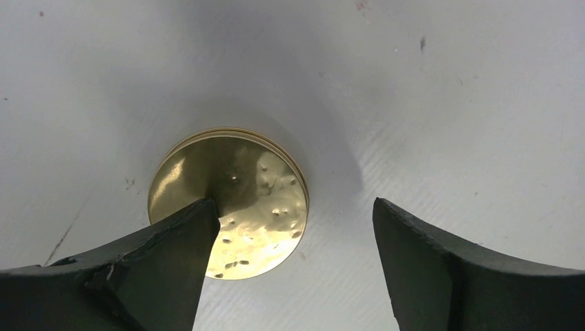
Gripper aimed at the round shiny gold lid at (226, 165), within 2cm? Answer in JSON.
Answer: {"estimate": false}
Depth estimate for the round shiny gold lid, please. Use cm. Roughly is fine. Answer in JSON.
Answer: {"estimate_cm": 14}
